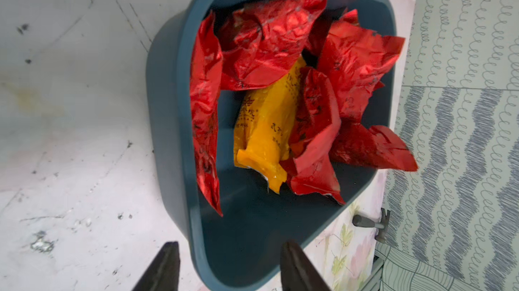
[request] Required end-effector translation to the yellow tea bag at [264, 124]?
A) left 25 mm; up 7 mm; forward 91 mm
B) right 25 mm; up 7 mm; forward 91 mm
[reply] B
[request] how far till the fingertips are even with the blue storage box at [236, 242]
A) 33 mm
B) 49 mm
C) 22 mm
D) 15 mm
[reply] B
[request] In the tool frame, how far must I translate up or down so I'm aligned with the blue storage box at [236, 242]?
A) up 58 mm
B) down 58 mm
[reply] B
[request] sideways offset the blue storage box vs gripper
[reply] right 4 mm
